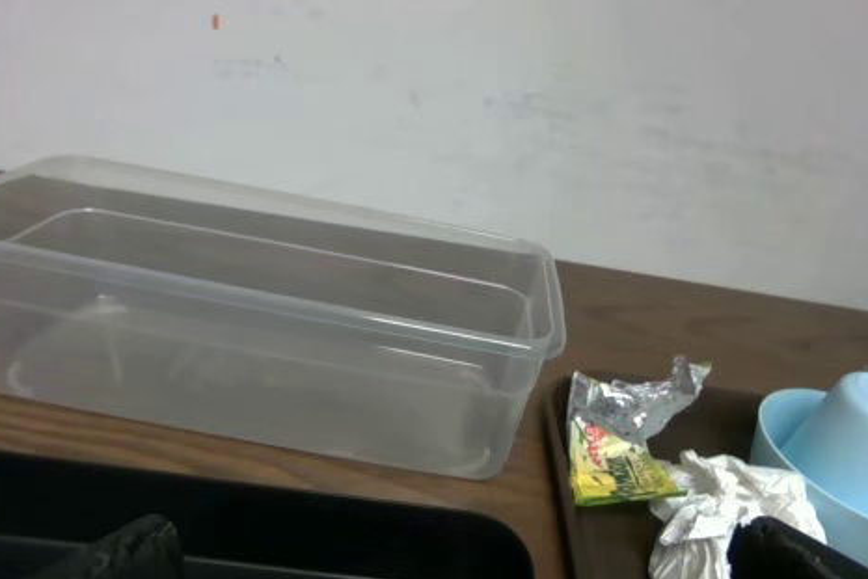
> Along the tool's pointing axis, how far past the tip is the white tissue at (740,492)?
172 mm
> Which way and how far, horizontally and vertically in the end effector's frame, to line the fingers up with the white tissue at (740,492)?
146 mm to the right and 135 mm down
